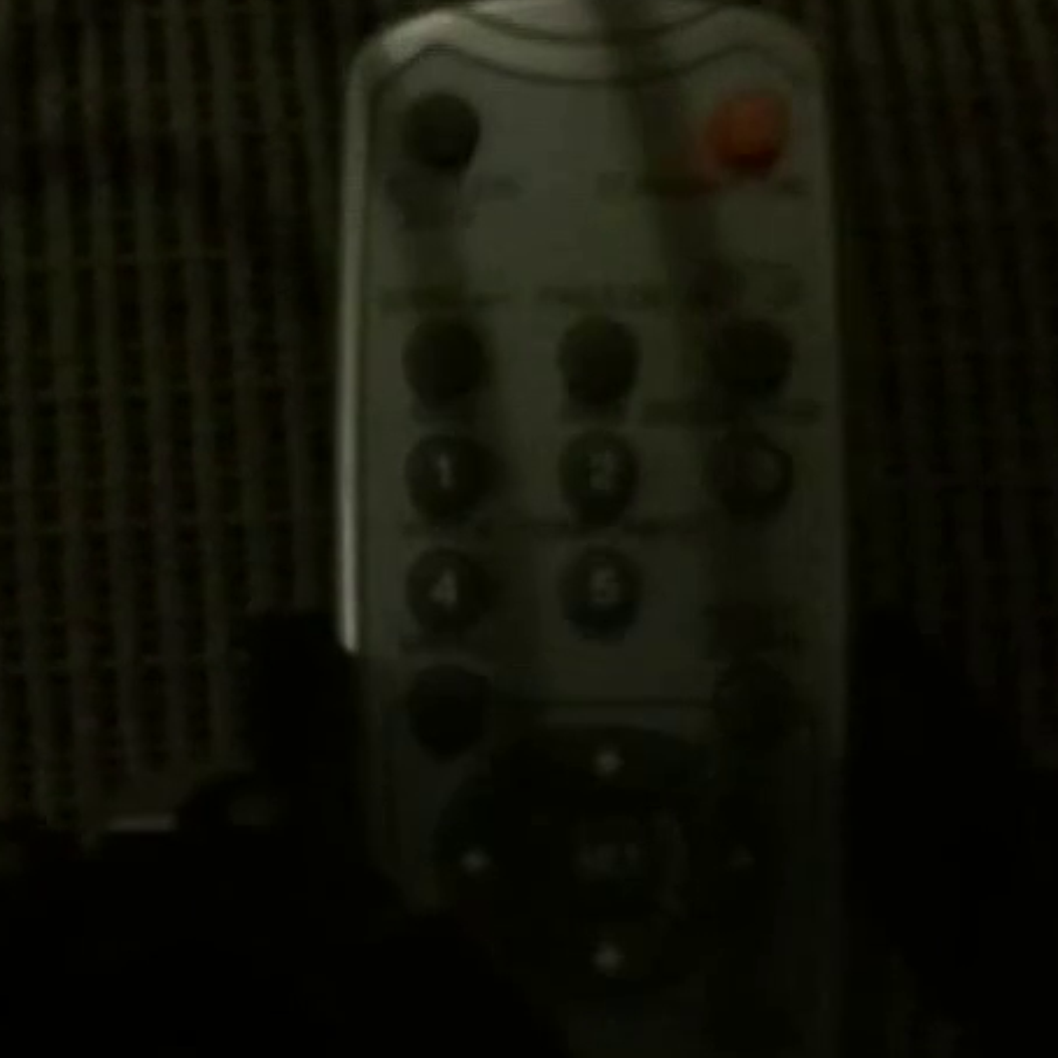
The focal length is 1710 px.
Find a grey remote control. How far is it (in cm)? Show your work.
Pixel: (597, 539)
Opposite edges: (341, 547), (844, 547)
Size in the image = 844 - 341 = 503 px
Real size: about 4.6 cm
Depth = focal length * real size / size in the image = 1710 * 4.6 / 503 = 15.6 cm
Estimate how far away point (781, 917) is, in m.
0.154
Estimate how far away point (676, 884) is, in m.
0.154
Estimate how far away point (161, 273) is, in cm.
18.8
